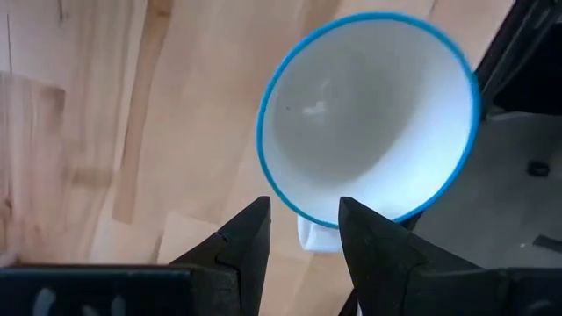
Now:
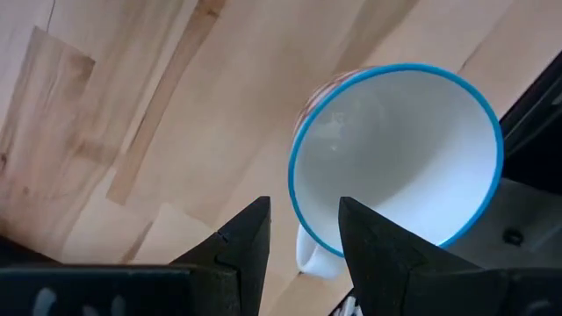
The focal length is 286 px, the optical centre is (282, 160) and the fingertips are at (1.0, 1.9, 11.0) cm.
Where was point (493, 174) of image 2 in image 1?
[470, 124]
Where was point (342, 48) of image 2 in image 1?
[303, 16]
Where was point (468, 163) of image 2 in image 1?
[445, 117]
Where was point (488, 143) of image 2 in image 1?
[461, 90]
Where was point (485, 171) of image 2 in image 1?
[460, 123]
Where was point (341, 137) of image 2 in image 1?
[321, 110]
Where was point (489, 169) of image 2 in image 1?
[464, 120]
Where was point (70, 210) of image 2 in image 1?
[82, 239]
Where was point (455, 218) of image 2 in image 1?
[437, 176]
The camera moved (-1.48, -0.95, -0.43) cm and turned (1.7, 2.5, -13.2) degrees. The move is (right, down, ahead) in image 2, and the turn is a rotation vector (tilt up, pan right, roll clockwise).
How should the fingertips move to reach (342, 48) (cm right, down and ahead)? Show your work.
In image 1: (303, 16)
Lens distortion: small
With the camera's turn undone = (303, 16) rotated by (-1.7, -2.5, 13.2) degrees = (321, 34)
Parallax in x = 321 − 342 = -21 px
Pixels from centre = 321 − 282 = 39 px
Depth = (focal length × move right − pixels from centre × move ahead) ÷ parallax = (286 × (-1.48) − 39 × (-0.43)) ÷ (-21) = (-423.28 − (-16.77)) ÷ (-21) = -406.51 ÷ (-21) = 19.4 cm
Right of the camera = (x − centre x) × depth ÷ focal length = (342 − 282) × 19.4 ÷ 286 = 4.1 cm
Down from the camera = (y − centre y) × depth ÷ focal length = (48 − 160) × 19.4 ÷ 286 = -7.6 cm
From the fingertips = (right, down, depth) − fingertips = (4.1, -7.6, 19.4) − (1.0, 1.9, 11.0) = (3.1, -9.5, 8.4) cm
Is that point where the fingertips would close? no
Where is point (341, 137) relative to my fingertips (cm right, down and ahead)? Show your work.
In image 1: (321, 110)
Lens distortion: small
With the camera's turn undone = (321, 110) rotated by (-1.7, -2.5, 13.2) degrees = (318, 128)
Parallax in x = 318 − 341 = -23 px
Pixels from centre = 318 − 282 = 36 px
Depth = (focal length × move right − pixels from centre × move ahead) ÷ parallax = (286 × (-1.48) − 36 × (-0.43)) ÷ (-23) = (-423.28 − (-15.48)) ÷ (-23) = -407.8 ÷ (-23) = 17.7 cm
Right of the camera = (x − centre x) × depth ÷ focal length = (341 − 282) × 17.7 ÷ 286 = 3.7 cm
Down from the camera = (y − centre y) × depth ÷ focal length = (137 − 160) × 17.7 ÷ 286 = -1.4 cm
From the fingertips = (right, down, depth) − fingertips = (3.7, -1.4, 17.7) − (1.0, 1.9, 11.0) = (2.7, -3.3, 6.7) cm
Is that point where the fingertips would close? no
